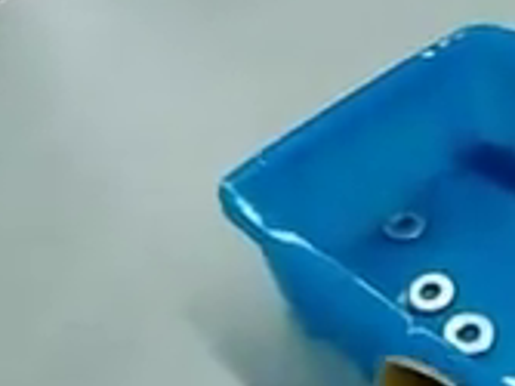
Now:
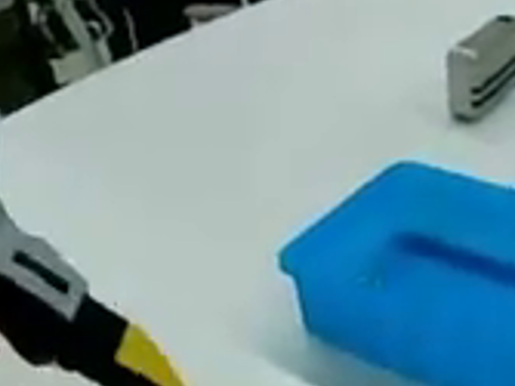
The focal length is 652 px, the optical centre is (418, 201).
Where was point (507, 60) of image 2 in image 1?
out of view
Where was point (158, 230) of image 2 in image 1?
[143, 114]
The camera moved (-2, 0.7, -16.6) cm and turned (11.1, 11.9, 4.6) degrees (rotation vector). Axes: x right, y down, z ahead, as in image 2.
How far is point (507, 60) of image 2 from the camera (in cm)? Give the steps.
In image 1: out of view, so can't triangulate
Depth ≈ 59.4 cm
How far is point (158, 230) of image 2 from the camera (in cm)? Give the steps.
In image 1: (143, 114)
Lens distortion: too large to triangulate
Depth ≈ 45.6 cm
